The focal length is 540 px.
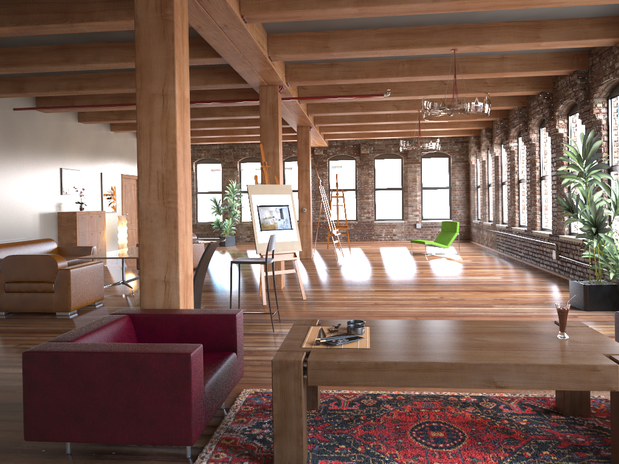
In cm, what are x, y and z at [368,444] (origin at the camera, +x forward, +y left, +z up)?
(283, -31, -125)

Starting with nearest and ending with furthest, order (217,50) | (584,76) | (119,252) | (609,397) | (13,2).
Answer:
(609,397) → (13,2) → (217,50) → (584,76) → (119,252)

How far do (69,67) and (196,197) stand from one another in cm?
1097

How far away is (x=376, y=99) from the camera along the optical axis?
952 centimetres

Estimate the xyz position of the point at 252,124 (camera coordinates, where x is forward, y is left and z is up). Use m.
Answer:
(12.57, 1.34, 1.95)

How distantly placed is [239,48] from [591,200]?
15.0 ft

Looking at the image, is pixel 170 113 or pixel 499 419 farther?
pixel 170 113

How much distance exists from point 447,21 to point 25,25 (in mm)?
4556

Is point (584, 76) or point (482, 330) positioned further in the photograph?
point (584, 76)

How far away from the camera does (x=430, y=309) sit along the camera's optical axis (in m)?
6.44

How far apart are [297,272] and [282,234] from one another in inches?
21.5

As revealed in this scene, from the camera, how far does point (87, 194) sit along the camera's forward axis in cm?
1185

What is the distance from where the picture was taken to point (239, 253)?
14.2 meters

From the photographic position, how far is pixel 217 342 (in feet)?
11.3

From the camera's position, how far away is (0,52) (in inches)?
274

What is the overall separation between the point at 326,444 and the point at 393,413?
0.58 m

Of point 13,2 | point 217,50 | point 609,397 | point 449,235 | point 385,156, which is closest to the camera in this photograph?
point 609,397

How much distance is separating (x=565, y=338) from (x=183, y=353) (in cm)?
199

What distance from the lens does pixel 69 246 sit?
10125 millimetres

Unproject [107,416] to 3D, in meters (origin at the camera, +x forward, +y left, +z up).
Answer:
(2.58, 0.97, -1.01)

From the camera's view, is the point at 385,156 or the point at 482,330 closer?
the point at 482,330

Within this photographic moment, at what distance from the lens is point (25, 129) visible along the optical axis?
9697 millimetres

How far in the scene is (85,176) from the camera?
38.6ft
